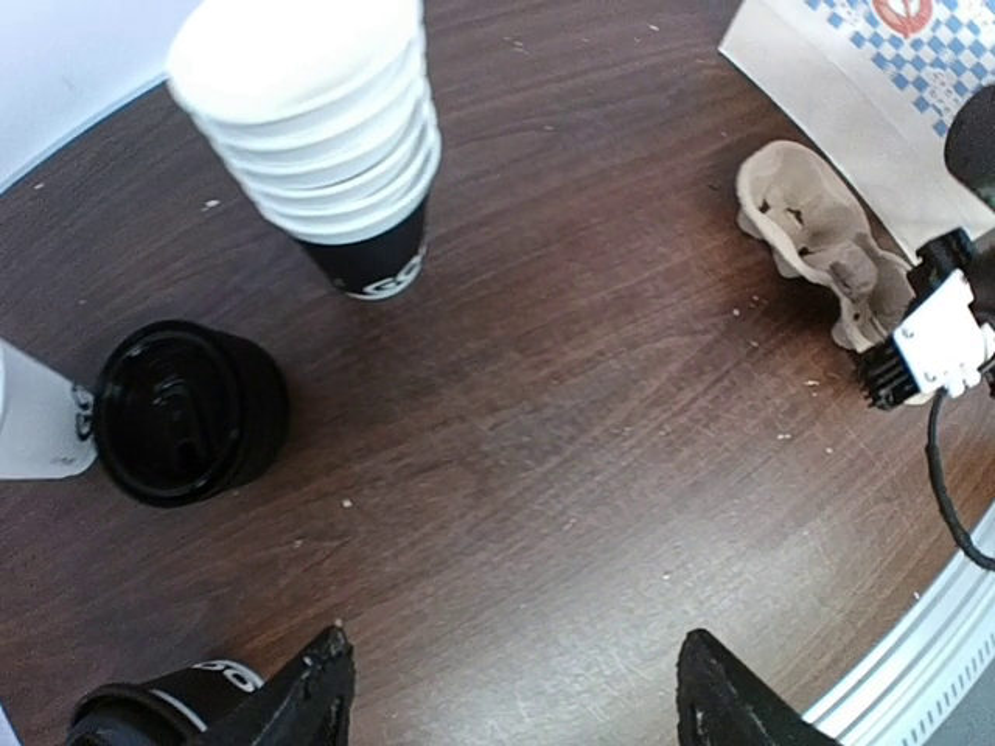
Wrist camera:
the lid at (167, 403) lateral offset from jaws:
Left by 175 millimeters.
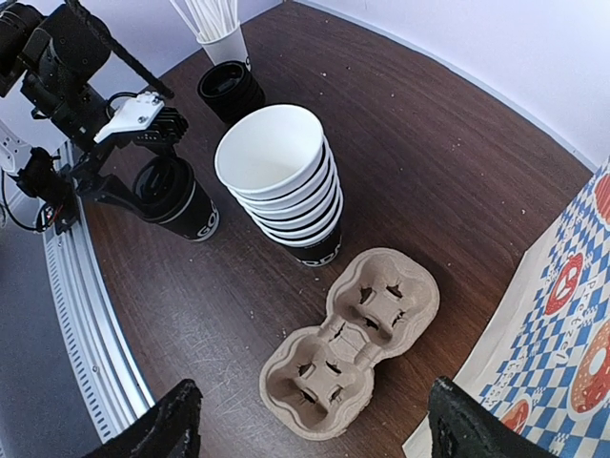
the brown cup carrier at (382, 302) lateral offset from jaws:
Right by 81 millimeters.
